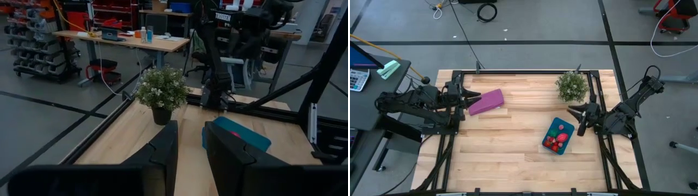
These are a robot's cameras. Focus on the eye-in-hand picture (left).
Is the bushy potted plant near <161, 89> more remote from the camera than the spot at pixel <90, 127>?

no

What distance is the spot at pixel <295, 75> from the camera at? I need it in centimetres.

It's roughly 369.0 centimetres from the lens.

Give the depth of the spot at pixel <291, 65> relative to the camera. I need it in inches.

169.9 inches from the camera.

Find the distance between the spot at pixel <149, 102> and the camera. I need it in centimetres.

Roughly 58.3 centimetres.

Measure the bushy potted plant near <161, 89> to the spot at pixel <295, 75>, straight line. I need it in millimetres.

4081 millimetres or so.

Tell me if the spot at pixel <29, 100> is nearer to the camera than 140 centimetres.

no

